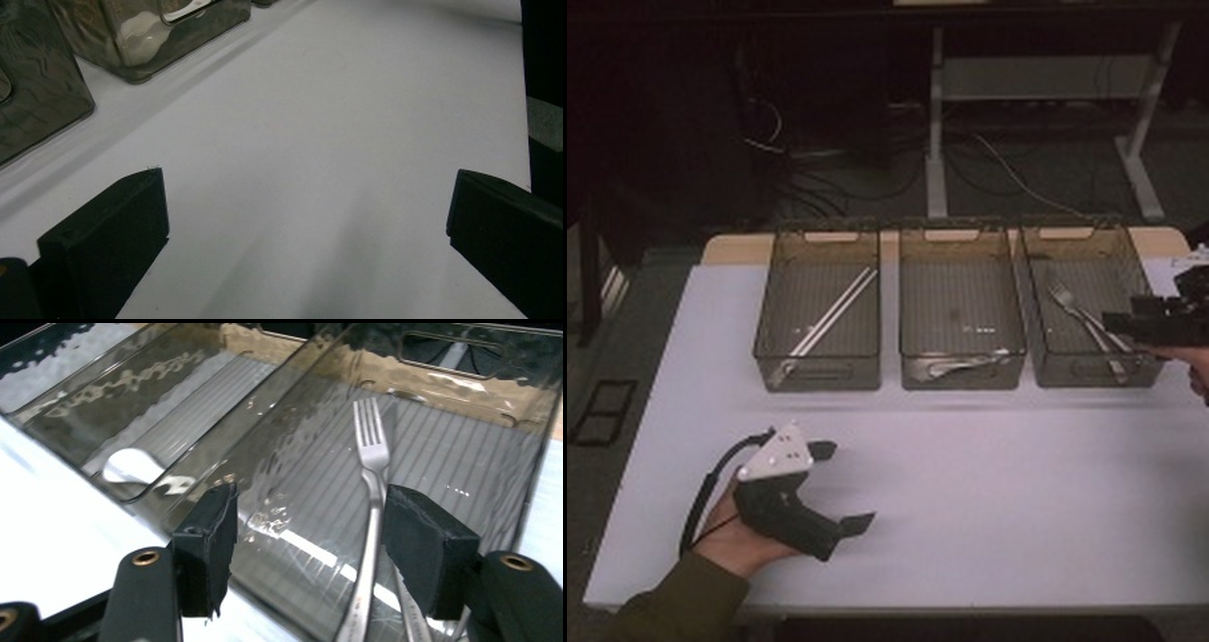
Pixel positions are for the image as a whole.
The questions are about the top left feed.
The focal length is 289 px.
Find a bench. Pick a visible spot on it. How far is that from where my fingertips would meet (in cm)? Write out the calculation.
Where the fingertips would meet: at (305, 178), depth ≈ 11.4 cm
Bench: at (332, 133), depth ≈ 19.5 cm
Forward = object depth − fingertip depth = 19.5 − 11.4 = 8.1 cm
Right of the fingertips ≈ 2.5 cm
Down from the fingertips ≈ -2.5 cm
Straight-line distance = √(forward² + right² + down²) = √(8.1² + 2.5² + (-2.5)²) = 8.8 cm
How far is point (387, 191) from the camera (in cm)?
16.7
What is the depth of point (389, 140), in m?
0.196
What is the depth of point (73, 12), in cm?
18.2
